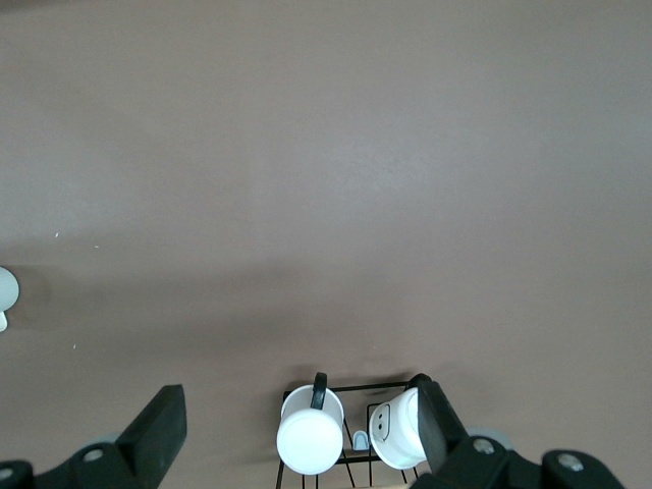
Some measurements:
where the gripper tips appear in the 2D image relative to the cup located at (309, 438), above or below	Above.
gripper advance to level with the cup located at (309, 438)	33.1 centimeters.
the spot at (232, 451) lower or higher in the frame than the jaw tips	Lower.
